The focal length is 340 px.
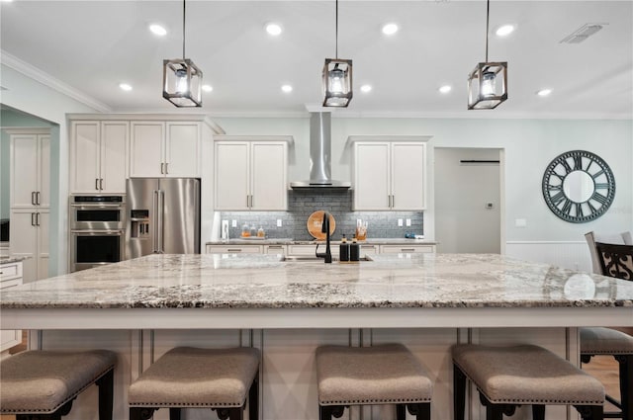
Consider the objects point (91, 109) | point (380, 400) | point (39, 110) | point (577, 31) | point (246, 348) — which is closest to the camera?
point (380, 400)

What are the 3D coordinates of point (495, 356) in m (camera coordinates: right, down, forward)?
(0.71, 0.58, 1.35)

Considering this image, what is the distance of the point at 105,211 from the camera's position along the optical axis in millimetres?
4219

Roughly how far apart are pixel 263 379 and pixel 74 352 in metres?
0.80

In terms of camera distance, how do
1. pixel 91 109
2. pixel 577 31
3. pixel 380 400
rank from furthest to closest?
1. pixel 91 109
2. pixel 577 31
3. pixel 380 400

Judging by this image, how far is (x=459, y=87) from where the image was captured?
423cm

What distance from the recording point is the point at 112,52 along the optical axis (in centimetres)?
332

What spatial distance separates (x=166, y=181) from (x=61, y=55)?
1600 millimetres

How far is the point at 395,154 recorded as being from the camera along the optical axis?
4727mm

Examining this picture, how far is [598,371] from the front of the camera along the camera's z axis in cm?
273

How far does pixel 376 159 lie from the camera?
474 centimetres

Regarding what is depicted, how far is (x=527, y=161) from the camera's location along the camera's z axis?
5.30 metres

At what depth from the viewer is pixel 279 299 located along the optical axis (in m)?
1.24

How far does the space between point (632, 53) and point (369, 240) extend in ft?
11.2

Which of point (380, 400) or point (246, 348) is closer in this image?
point (380, 400)

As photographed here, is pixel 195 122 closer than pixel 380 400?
No

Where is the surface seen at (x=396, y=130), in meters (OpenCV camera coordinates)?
(1.23, -1.22, 5.23)

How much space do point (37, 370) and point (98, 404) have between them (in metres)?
0.42

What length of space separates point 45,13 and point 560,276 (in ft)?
13.0

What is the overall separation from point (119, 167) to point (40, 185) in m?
1.11

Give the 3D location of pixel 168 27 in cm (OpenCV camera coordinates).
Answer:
(-124, -154, 285)

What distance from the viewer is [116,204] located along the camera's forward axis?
4.20m

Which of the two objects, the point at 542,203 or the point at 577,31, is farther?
the point at 542,203
